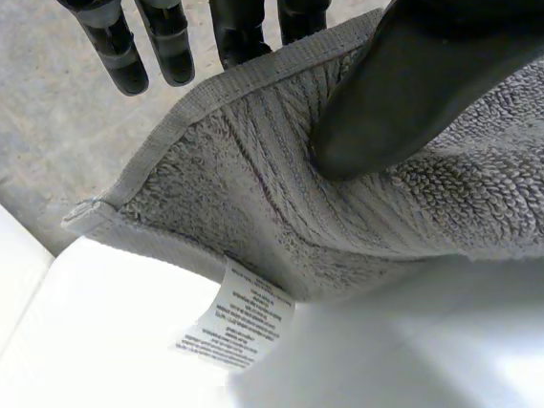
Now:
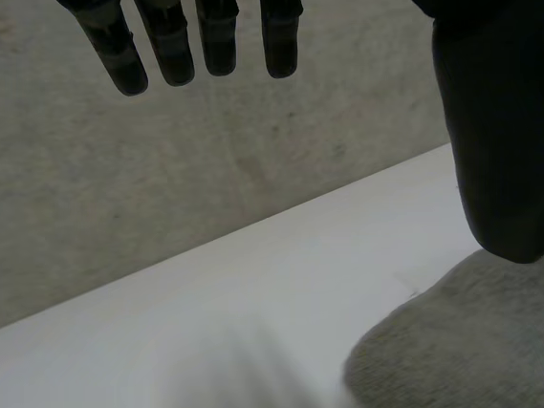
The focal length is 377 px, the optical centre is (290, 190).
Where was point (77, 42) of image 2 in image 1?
out of view
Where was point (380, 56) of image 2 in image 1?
out of view
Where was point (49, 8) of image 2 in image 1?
out of view
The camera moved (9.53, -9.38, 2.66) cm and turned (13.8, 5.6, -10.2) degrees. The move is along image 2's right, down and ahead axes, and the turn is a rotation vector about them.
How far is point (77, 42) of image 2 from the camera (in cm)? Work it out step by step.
Match in image 1: out of view, so can't triangulate
Depth by eye ~ 55.8 cm
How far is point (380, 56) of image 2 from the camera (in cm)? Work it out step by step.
Match in image 1: out of view, so can't triangulate
Depth by eye ~ 75.7 cm
